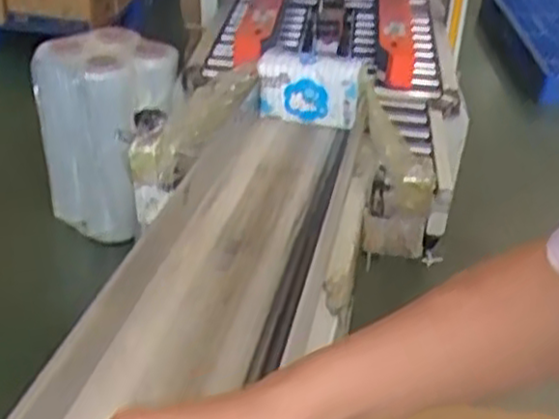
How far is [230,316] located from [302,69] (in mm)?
400

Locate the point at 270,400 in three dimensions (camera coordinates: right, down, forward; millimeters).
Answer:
(-4, 89, 349)

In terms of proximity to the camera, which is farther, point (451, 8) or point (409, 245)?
point (451, 8)

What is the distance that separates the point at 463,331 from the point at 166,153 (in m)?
0.54

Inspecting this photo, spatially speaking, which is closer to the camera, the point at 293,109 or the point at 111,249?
the point at 293,109

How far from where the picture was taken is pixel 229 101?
947mm

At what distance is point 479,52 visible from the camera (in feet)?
8.51

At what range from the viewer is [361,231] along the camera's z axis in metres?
0.82

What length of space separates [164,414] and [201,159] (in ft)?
1.69

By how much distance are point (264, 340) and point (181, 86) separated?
133.9cm

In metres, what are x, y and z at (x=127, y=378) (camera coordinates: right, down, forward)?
(-0.116, 0.129, 0.578)

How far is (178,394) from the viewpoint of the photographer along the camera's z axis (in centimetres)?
58.9

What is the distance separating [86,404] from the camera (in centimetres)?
55.3

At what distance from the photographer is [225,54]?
1937mm

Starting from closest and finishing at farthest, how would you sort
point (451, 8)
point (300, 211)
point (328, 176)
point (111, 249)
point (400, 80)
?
point (300, 211), point (328, 176), point (400, 80), point (451, 8), point (111, 249)

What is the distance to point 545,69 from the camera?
2.73 m

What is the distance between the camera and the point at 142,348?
60.5 cm

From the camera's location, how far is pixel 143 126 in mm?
836

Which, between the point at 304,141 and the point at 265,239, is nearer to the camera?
the point at 265,239

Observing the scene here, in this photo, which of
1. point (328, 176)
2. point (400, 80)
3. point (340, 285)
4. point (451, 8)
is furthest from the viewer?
point (451, 8)

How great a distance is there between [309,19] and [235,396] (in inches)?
68.74

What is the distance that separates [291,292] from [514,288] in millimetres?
309

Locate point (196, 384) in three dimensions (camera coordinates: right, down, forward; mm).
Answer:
(-65, 138, 595)
